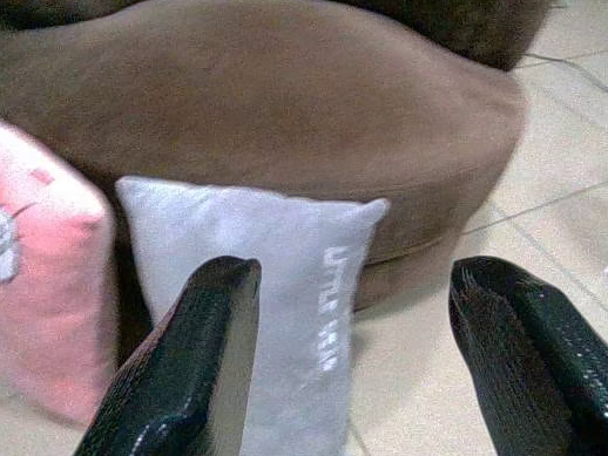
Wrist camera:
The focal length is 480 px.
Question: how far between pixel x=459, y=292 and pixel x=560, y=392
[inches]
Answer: 1.4 in

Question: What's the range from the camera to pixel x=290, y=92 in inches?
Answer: 22.9 in

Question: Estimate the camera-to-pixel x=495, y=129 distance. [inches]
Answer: 25.1 in

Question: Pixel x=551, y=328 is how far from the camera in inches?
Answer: 2.6 in

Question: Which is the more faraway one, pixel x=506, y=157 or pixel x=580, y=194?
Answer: Pixel x=580, y=194

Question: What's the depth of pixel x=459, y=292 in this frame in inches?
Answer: 3.7 in

